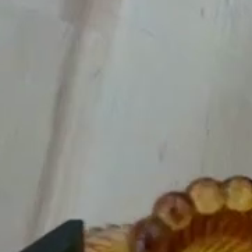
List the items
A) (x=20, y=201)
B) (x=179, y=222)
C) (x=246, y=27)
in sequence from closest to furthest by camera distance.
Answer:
(x=179, y=222) → (x=20, y=201) → (x=246, y=27)

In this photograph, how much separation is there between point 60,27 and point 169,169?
76 millimetres

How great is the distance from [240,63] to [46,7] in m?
0.092

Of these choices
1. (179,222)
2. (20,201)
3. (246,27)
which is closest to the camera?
(179,222)

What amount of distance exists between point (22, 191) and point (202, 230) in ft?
0.308

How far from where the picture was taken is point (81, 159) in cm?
17.3

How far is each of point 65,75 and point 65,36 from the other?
0.019 m

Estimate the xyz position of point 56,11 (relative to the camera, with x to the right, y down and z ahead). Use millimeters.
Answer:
(-30, -49, 199)

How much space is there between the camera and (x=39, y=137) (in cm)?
17.2

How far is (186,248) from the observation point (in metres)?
0.084

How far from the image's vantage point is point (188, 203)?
0.082 meters

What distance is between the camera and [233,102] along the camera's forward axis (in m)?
0.205

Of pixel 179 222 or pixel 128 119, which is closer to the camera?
pixel 179 222

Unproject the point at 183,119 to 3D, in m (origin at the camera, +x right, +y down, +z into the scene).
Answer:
(0.025, -0.003, 0.194)

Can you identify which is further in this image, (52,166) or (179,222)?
(52,166)

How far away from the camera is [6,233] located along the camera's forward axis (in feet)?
0.506

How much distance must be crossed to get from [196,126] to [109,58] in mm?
47

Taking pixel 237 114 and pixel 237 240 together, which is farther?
pixel 237 114

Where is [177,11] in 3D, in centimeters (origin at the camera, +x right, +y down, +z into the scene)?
(2.5, -5.4, 21.8)

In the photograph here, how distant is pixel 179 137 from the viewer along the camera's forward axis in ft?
0.620

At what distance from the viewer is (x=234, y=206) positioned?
82 mm

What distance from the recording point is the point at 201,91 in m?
0.202

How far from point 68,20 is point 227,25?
0.078 meters
